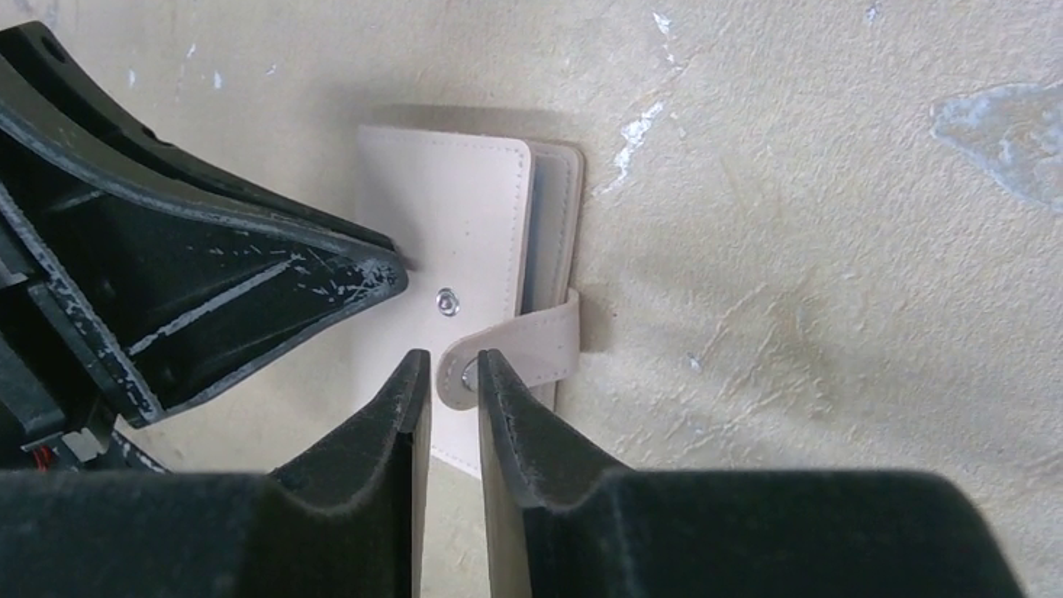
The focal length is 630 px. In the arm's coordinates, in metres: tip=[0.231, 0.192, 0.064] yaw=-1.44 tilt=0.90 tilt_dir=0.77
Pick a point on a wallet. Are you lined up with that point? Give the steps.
Wallet: pixel (472, 198)
Going straight down, the gripper lands at: (516, 334)
Gap right in the picture ≈ -0.020 m
Gap up in the picture ≈ 0.036 m
Picture right, in the arm's axes = (cos(yaw), sin(yaw)) = (cos(-1.44), sin(-1.44)) = (0.130, -0.991)
Picture up, in the arm's axes = (-sin(yaw), cos(yaw)) = (0.991, 0.130)
Move = gap right · picture right + gap up · picture up = -0.020 · (0.130, -0.991) + 0.036 · (0.991, 0.130) = (0.033, 0.025) m
New position = tip + move = (0.231, 0.192) + (0.033, 0.025) = (0.264, 0.217) m
Length of the move = √(0.033² + 0.025²) = 0.041 m
Lined up (within 0.02 m)? 0.041 ≥ 0.02, so no
